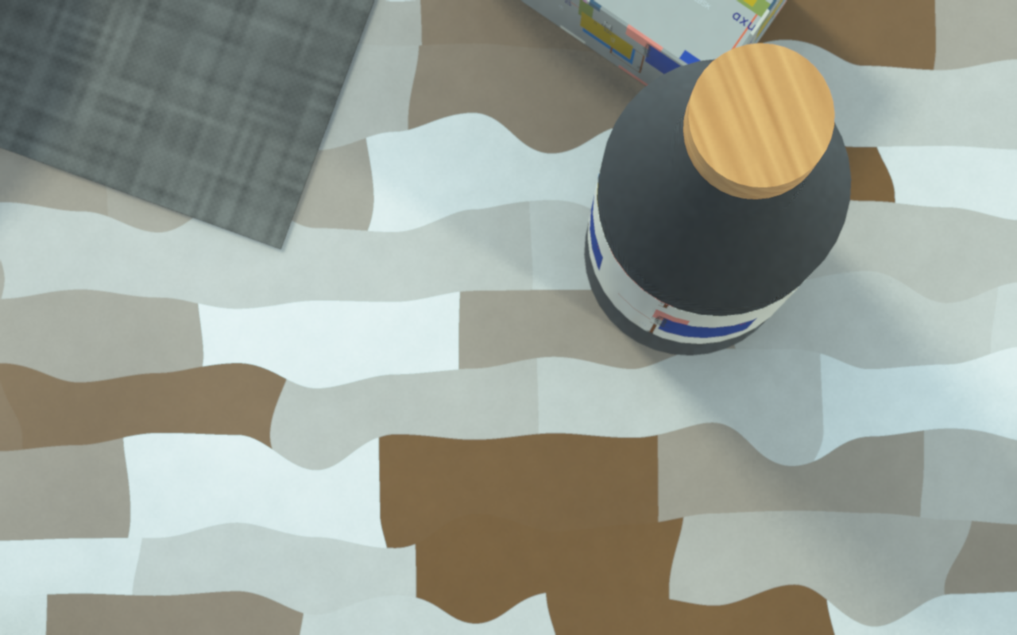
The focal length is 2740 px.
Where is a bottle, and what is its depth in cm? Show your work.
Pixel: (716, 199)
Edges: (626, 107), (802, 283)
Span in the image = sqrt((802 - 626)^2 + (283 - 107)^2) = 249 px
Real span ≈ 5.9 cm
Distance = focal length * real span / span in the image = 2740 * 5.9 / 249 = 64.9 cm
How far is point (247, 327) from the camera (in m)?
0.790
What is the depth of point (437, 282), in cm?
79.1
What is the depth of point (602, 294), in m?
0.762
